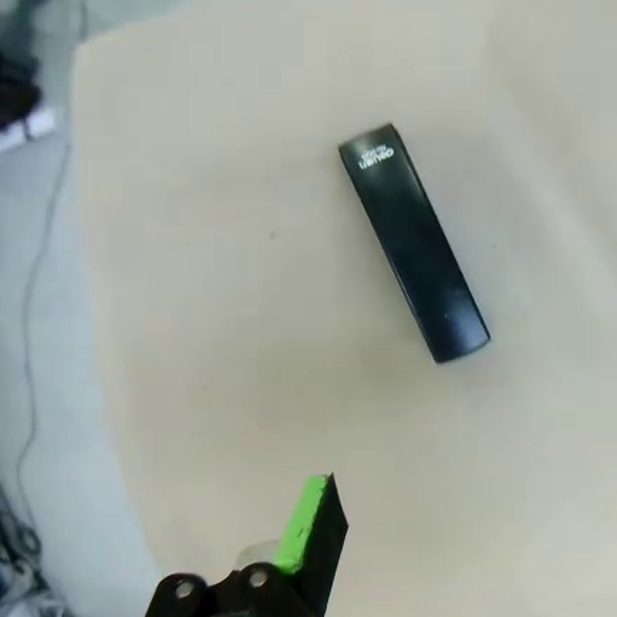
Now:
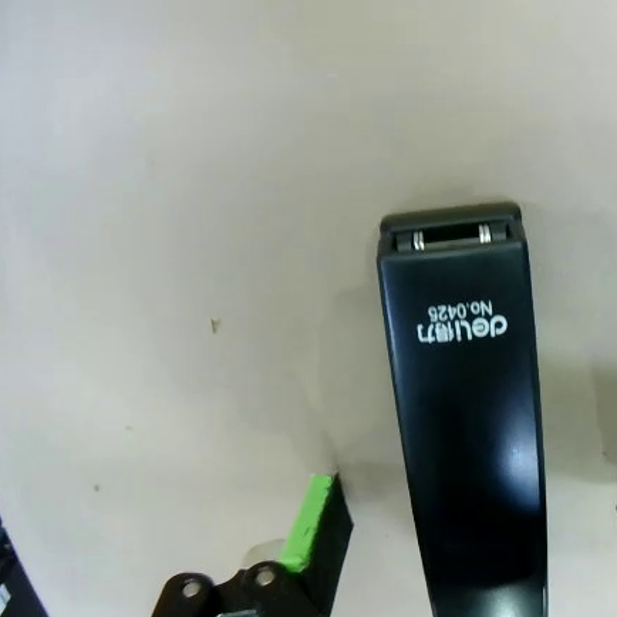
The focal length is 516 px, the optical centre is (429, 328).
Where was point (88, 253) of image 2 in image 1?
[148, 248]
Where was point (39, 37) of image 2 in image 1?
[93, 154]
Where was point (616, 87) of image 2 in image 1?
[374, 88]
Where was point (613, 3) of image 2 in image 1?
[359, 50]
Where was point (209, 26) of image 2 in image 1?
[181, 127]
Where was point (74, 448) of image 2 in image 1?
[155, 366]
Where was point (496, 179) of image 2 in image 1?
[331, 151]
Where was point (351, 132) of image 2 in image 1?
[259, 153]
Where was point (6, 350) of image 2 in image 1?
[106, 320]
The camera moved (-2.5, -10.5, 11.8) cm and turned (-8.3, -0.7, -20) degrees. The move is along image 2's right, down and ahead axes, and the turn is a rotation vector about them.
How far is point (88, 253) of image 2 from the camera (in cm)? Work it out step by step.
Match in image 1: (148, 248)
Lens distortion: too large to triangulate
Depth ≈ 11.9 cm
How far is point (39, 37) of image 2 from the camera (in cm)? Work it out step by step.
Match in image 1: (93, 154)
Lens distortion: too large to triangulate
Depth ≈ 9.7 cm
